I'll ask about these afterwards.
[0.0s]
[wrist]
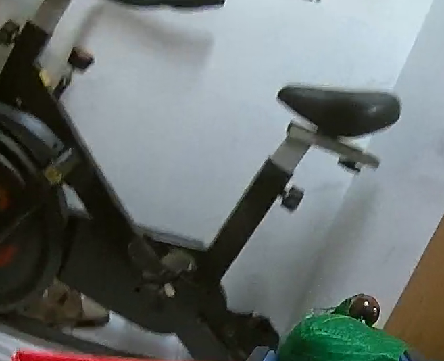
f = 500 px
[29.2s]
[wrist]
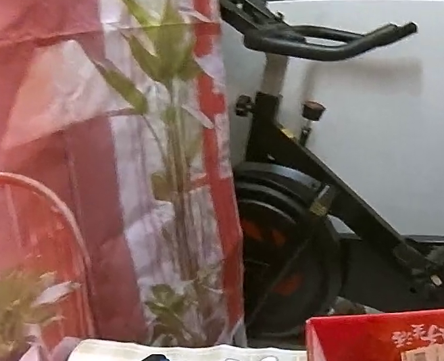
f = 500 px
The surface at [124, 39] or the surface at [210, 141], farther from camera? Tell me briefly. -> The surface at [210, 141] is the more distant one.
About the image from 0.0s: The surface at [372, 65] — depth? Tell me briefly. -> Roughly 1.25 m from the viewpoint.
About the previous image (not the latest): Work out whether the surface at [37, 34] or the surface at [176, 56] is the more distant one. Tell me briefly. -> The surface at [176, 56] is farther.
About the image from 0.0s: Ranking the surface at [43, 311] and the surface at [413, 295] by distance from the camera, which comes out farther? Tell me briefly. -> That would be the surface at [43, 311].
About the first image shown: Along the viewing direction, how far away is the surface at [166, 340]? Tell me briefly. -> The surface at [166, 340] sits about 1.33 m away.
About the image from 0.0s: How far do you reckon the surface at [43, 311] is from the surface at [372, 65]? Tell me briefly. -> Approximately 1.09 m.
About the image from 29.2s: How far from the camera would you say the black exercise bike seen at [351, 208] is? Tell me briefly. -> That's 1.22 m.
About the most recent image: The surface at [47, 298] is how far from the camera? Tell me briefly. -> Somewhere near 0.68 m.
